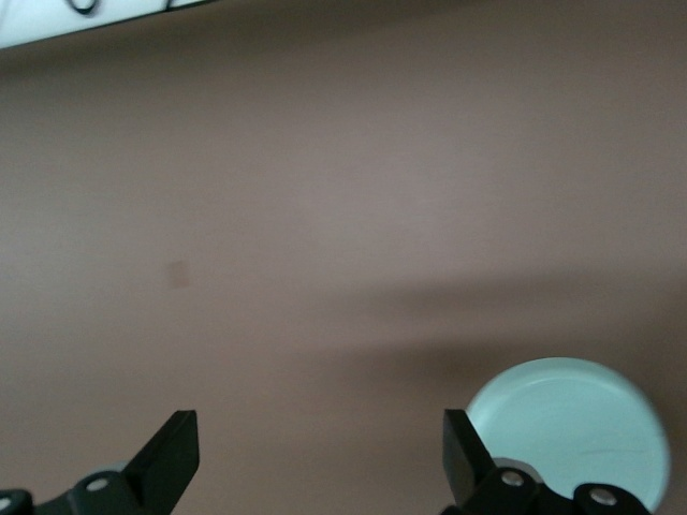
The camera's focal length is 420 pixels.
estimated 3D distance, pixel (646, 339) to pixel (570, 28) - 11.3 inches
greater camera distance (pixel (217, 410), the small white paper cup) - not in this picture
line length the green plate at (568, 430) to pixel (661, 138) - 10.6 inches
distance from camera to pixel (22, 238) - 19.4 inches
